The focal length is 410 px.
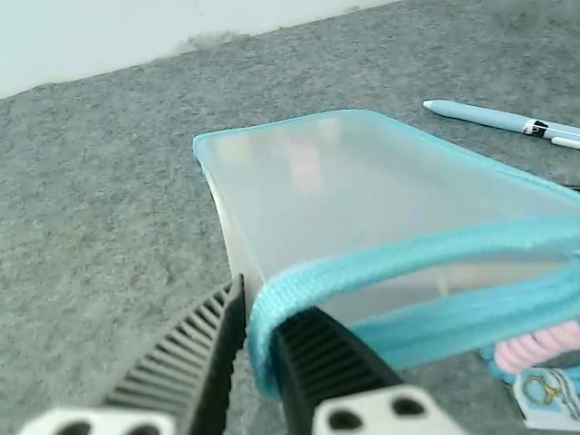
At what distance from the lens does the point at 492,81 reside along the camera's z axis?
0.910 ft

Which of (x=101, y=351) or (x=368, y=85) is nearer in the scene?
(x=101, y=351)

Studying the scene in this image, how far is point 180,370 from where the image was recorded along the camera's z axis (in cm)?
8.7

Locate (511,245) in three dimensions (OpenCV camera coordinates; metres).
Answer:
(0.062, 0.007, 0.114)

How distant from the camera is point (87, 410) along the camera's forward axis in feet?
0.241

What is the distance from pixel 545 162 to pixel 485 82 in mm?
78

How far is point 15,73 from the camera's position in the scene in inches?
12.67

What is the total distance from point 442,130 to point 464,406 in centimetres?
16.2

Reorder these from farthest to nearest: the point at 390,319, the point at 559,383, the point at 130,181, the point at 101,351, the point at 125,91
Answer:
the point at 125,91 → the point at 130,181 → the point at 101,351 → the point at 559,383 → the point at 390,319

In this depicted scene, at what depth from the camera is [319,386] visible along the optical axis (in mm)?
85

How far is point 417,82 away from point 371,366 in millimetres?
248

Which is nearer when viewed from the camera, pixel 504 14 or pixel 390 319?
pixel 390 319

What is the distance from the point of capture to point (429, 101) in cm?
27.0

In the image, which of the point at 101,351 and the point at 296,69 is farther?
the point at 296,69

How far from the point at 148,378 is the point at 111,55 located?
0.319 meters

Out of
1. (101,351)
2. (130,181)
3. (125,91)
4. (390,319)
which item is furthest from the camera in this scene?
(125,91)

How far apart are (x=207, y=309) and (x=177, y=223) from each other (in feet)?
0.446

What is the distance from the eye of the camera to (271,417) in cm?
17.5

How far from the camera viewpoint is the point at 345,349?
0.095m

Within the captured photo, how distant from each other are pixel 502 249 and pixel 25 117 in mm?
336

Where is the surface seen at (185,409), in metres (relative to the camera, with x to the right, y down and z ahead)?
(-0.019, 0.035, 0.077)

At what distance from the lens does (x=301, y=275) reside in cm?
10.6

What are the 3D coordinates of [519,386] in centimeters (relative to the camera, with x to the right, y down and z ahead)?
(9.4, 6.8, 16.7)
